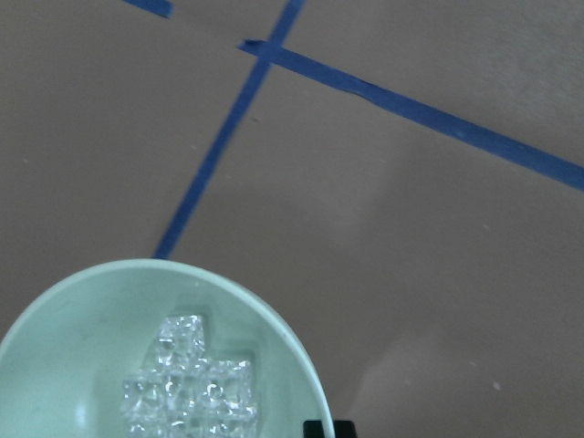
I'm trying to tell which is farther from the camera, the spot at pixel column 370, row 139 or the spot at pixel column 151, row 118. the spot at pixel column 151, row 118
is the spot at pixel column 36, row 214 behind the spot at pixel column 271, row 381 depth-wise yep
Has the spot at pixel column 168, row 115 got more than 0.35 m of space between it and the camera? nope
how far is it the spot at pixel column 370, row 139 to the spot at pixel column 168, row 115 0.118 m
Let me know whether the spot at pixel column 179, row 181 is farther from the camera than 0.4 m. nope
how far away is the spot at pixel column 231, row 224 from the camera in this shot 0.231 m
